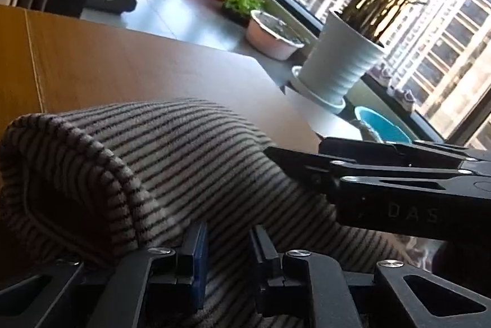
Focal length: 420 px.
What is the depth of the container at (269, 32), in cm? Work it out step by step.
Actual size: about 29.3 cm
Opposite edges: (250, 20), (293, 52)
Apparent size = sqrt((293 - 250)^2 + (52 - 20)^2) = 54 px
Distance = focal length * actual size / apparent size = 420 * 29.3 / 54 = 227.9 cm
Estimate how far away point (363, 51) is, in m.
1.769
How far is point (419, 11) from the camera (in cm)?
190.7
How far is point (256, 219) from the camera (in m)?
0.157
